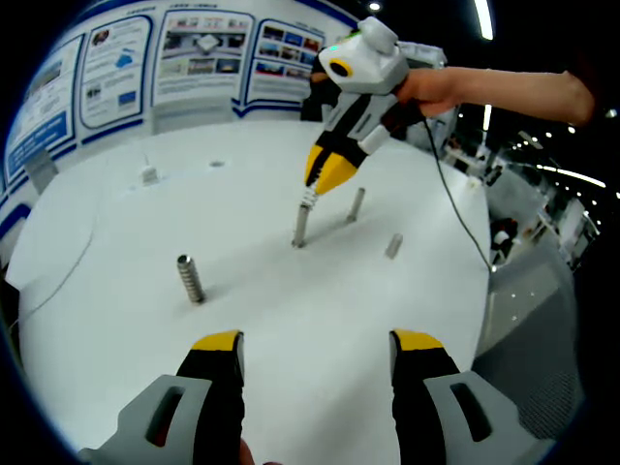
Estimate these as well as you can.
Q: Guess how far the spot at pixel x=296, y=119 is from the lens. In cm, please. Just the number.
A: 241.5
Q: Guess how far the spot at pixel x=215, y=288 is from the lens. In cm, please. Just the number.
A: 19.1
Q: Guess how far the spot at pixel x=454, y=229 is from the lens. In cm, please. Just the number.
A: 41.4
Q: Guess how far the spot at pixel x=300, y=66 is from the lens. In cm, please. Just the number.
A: 187.4
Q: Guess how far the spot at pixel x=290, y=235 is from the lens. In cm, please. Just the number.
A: 27.9
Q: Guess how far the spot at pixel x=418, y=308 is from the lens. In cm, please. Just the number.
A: 21.7
